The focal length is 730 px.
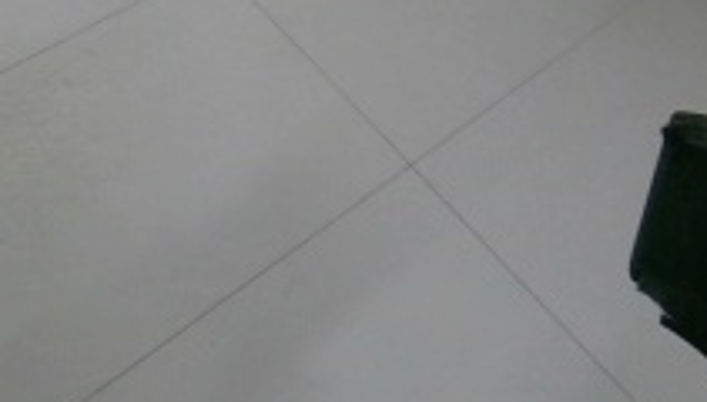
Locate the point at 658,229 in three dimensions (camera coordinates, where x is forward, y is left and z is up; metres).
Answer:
(0.094, -0.036, -0.003)

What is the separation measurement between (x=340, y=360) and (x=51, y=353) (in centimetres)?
7.1

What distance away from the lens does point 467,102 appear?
0.230 metres

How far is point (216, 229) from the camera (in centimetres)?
19.1

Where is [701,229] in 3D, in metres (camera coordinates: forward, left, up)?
(0.088, -0.038, -0.003)

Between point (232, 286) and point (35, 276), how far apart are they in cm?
5.0

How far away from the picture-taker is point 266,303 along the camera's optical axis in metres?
0.186

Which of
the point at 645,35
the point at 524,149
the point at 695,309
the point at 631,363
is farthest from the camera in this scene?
the point at 645,35

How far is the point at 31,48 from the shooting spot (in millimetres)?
202

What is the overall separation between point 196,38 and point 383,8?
62 mm

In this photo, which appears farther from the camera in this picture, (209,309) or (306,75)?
(306,75)

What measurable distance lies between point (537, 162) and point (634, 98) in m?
0.044

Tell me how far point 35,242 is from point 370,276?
8.8 cm

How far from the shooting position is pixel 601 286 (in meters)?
0.214

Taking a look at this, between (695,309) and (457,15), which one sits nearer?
(695,309)

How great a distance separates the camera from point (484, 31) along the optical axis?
0.801 ft

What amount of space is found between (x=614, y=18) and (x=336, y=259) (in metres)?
0.134

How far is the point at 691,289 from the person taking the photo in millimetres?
91

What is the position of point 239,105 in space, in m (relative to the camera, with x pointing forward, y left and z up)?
(0.211, 0.034, 0.028)

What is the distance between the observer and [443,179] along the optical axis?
0.709ft

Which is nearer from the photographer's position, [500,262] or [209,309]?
[209,309]

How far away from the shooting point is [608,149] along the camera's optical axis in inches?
9.26

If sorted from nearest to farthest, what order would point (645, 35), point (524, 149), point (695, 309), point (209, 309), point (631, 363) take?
point (695, 309), point (209, 309), point (631, 363), point (524, 149), point (645, 35)
